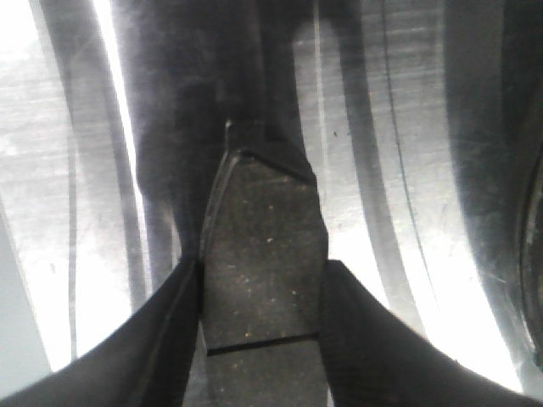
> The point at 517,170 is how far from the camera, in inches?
Roughly 5.0 in from the viewpoint.
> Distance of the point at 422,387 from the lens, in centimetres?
Somewhere near 6.1 cm.
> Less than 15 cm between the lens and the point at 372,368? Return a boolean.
True
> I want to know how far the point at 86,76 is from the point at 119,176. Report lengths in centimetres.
It's about 2.8 cm.
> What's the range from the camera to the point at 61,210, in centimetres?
The depth is 12.1 cm.
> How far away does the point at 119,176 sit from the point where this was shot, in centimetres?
12.0 cm or so.
